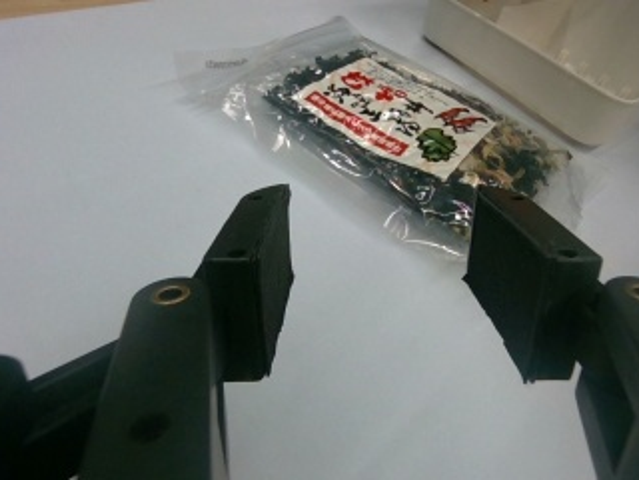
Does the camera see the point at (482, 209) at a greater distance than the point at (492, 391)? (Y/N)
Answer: N
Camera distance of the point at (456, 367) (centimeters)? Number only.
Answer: 21.0
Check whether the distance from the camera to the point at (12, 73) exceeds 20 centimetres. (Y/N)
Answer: Y
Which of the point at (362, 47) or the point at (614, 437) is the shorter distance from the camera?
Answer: point at (614, 437)
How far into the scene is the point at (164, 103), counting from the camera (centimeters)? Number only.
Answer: 30.2
